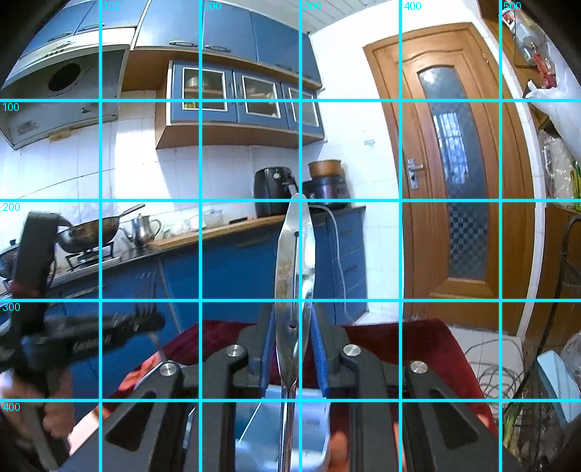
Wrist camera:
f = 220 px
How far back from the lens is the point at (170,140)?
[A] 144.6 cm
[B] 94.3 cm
B

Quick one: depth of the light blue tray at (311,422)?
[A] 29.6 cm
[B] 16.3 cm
B

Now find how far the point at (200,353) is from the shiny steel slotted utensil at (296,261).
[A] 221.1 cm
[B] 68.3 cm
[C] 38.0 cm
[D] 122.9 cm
C

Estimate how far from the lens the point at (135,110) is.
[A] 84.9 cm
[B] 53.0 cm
A

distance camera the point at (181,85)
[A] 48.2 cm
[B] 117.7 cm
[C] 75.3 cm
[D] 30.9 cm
C

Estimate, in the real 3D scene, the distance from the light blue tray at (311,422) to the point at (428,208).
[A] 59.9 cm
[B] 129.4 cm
B

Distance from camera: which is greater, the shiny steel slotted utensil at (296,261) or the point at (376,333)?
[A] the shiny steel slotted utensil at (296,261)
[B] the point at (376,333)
B

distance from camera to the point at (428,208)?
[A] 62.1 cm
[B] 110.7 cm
B

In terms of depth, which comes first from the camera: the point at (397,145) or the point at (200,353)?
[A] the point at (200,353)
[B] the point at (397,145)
A

